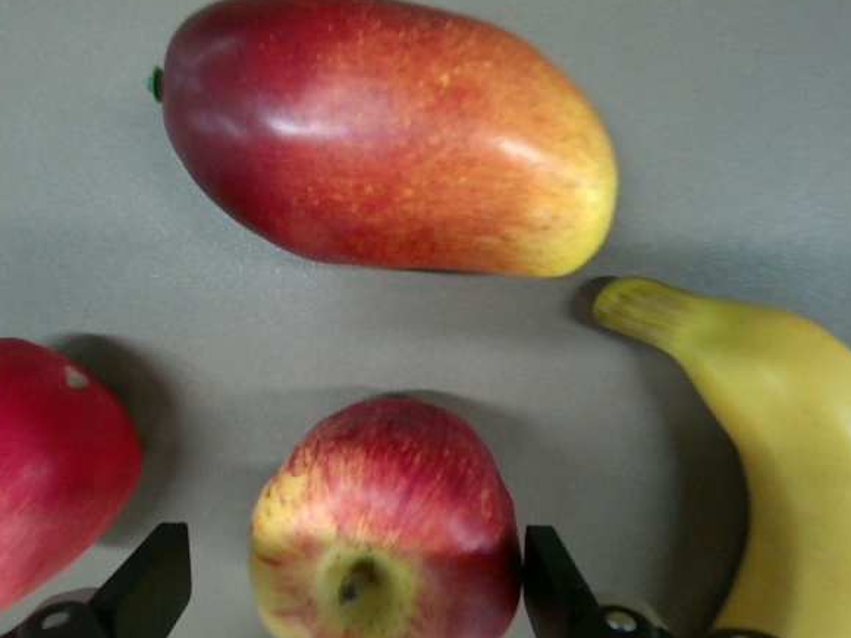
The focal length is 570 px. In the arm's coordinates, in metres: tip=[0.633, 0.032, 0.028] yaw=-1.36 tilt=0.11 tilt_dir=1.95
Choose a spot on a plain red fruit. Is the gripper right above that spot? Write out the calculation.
Plain red fruit: pixel (6, 468)
Spot straight below the gripper: (356, 557)
Offset right in the picture ≈ -0.085 m
Offset up in the picture ≈ 0.034 m
Picture right, in the arm's axes = (cos(yaw), sin(yaw)) = (cos(-1.36), sin(-1.36)) = (0.209, -0.978)
Picture up, in the arm's axes = (-sin(yaw), cos(yaw)) = (0.978, 0.209)
Move = offset right · picture right + offset up · picture up = -0.085 · (0.209, -0.978) + 0.034 · (0.978, 0.209) = (0.015, 0.090) m
Target = tip + move = (0.633, 0.032) + (0.015, 0.090) = (0.648, 0.122) m
Length of the move = √(0.015² + 0.090²) = 0.091 m
Lined up (within 0.02 m)? 0.091 ≥ 0.02, so no
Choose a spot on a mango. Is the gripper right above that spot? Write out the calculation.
Mango: pixel (388, 131)
Spot straight below the gripper: (356, 557)
Offset right in the picture ≈ 0.014 m
Offset up in the picture ≈ 0.113 m
Picture right, in the arm's axes = (cos(yaw), sin(yaw)) = (cos(-1.36), sin(-1.36)) = (0.209, -0.978)
Picture up, in the arm's axes = (-sin(yaw), cos(yaw)) = (0.978, 0.209)
Move = offset right · picture right + offset up · picture up = 0.014 · (0.209, -0.978) + 0.113 · (0.978, 0.209) = (0.113, 0.010) m
Target = tip + move = (0.633, 0.032) + (0.113, 0.010) = (0.746, 0.042) m
Length of the move = √(0.113² + 0.010²) = 0.113 m
Lined up (within 0.02 m)? 0.113 ≥ 0.02, so no
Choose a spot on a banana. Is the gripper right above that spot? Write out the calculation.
Banana: pixel (784, 424)
Spot straight below the gripper: (356, 557)
Offset right in the picture ≈ 0.115 m
Offset up in the picture ≈ 0.041 m
Picture right, in the arm's axes = (cos(yaw), sin(yaw)) = (cos(-1.36), sin(-1.36)) = (0.209, -0.978)
Picture up, in the arm's axes = (-sin(yaw), cos(yaw)) = (0.978, 0.209)
Move = offset right · picture right + offset up · picture up = 0.115 · (0.209, -0.978) + 0.041 · (0.978, 0.209) = (0.064, -0.104) m
Target = tip + move = (0.633, 0.032) + (0.064, -0.104) = (0.697, -0.072) m
Length of the move = √(0.064² + (-0.104)²) = 0.122 m
Lined up (within 0.02 m)? 0.122 ≥ 0.02, so no
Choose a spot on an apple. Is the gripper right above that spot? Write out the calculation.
Apple: pixel (380, 543)
Spot straight below the gripper: (356, 557)
Offset right in the picture ≈ 0.011 m
Offset up in the picture ≈ 0.019 m
Picture right, in the arm's axes = (cos(yaw), sin(yaw)) = (cos(-1.36), sin(-1.36)) = (0.209, -0.978)
Picture up, in the arm's axes = (-sin(yaw), cos(yaw)) = (0.978, 0.209)
Move = offset right · picture right + offset up · picture up = 0.011 · (0.209, -0.978) + 0.019 · (0.978, 0.209) = (0.021, -0.007) m
Target = tip + move = (0.633, 0.032) + (0.021, -0.007) = (0.654, 0.025) m
Length of the move = √(0.021² + (-0.007)²) = 0.022 m
Lined up (within 0.02 m)? 0.022 ≥ 0.02, so no
